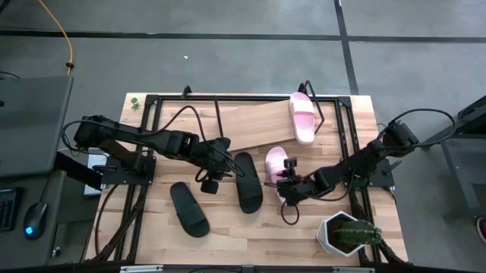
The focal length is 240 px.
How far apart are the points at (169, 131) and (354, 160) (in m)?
0.535
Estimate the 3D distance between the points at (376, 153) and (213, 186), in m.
0.477
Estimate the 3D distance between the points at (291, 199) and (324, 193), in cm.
10.3
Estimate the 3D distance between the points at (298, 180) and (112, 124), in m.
0.612
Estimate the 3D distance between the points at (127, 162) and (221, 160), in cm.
37.9
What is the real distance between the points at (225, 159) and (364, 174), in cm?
52.3
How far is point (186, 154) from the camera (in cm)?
66.4
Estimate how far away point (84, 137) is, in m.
0.662
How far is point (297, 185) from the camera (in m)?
0.787
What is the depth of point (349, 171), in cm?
71.3
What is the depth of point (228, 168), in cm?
72.5
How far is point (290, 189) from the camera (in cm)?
78.0
